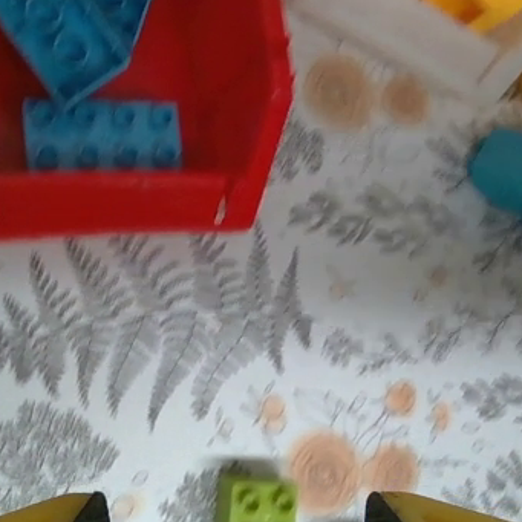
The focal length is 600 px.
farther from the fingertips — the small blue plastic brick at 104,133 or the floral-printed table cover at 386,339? the floral-printed table cover
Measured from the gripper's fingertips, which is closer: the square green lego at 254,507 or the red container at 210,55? the square green lego
